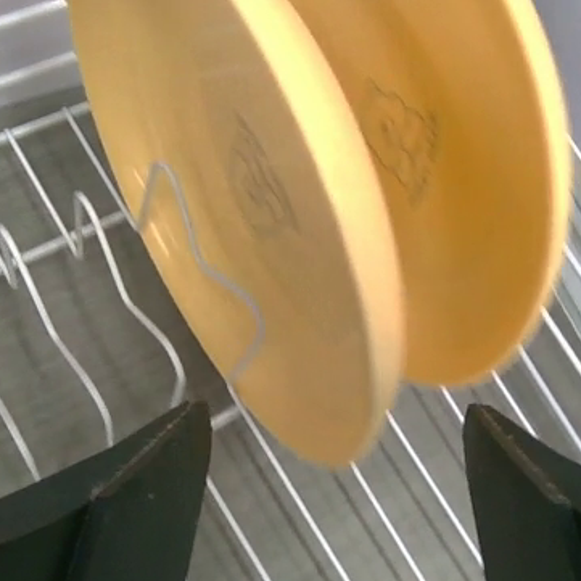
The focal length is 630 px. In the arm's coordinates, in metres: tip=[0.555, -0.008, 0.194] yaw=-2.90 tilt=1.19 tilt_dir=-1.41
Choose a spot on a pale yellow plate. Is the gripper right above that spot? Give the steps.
Pale yellow plate: at (433, 42)
Where the gripper would land: (272, 484)
Error right in the picture ≈ 0.033 m
Error up in the picture ≈ 0.124 m
Picture right, in the arm's axes = (cos(yaw), sin(yaw)) = (cos(-2.90), sin(-2.90)) = (-0.971, -0.239)
Picture up, in the arm's axes = (-sin(yaw), cos(yaw)) = (0.239, -0.971)
Move = error right · picture right + error up · picture up = 0.033 · (-0.971, -0.239) + 0.124 · (0.239, -0.971) = (-0.002, -0.128) m
New position = tip + move = (0.555, -0.008) + (-0.002, -0.128) = (0.553, -0.136) m
Distance to move = √((-0.002)² + (-0.128)²) = 0.128 m
Lined up (within 0.02 m)? 0.128 ≥ 0.02, so no
